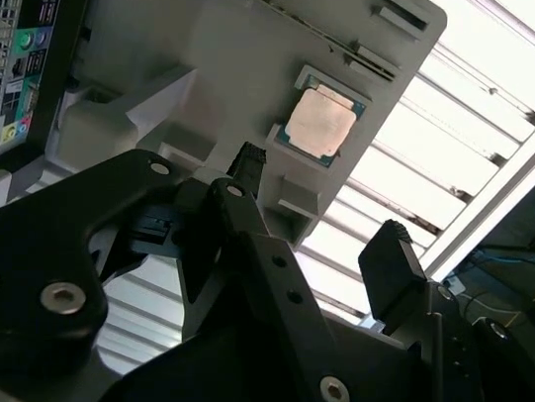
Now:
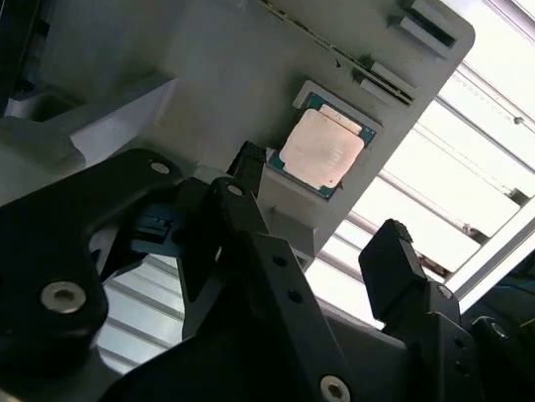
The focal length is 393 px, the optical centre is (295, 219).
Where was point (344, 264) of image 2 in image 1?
[346, 226]
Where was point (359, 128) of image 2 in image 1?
[351, 103]
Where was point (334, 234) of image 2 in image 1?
[336, 198]
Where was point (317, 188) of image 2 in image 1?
[319, 157]
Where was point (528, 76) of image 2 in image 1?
[497, 52]
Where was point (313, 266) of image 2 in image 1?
[318, 228]
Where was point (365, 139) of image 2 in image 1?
[357, 112]
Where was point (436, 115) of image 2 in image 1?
[419, 89]
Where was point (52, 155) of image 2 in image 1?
[116, 127]
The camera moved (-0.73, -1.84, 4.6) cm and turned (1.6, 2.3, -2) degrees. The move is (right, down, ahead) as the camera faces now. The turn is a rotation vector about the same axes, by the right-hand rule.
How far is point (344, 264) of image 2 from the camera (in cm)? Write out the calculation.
Same point in image 1: (346, 226)
Lens distortion: small
Corrected for the turn = (346, 226) rotated by (-1.6, -2.3, 2) degrees = (330, 238)
Shift in y = 238 - 264 = -26 px
Pixels from centre = 238 - 219 = 19 px
Depth = (focal length * move down - pixels from centre * move ahead) / shift = (393 * (-1.84) - 19 * 4.6) / (-26) = (-723.12 - 87.4) / (-26) = -810.52 / (-26) = 31.2 cm
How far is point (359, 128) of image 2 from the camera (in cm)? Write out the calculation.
Same point in image 1: (351, 103)
Lens distortion: small
Corrected for the turn = (351, 103) rotated by (-1.6, -2.3, 2) degrees = (338, 117)
Shift in x = 338 - 359 = -21 px
Pixels from centre = 338 - 295 = 43 px
Depth = (focal length * move right - pixels from centre * move ahead) / shift = (393 * (-0.73) - 43 * 4.6) / (-21) = (-286.89 - 197.8) / (-21) = -484.69 / (-21) = 23.1 cm
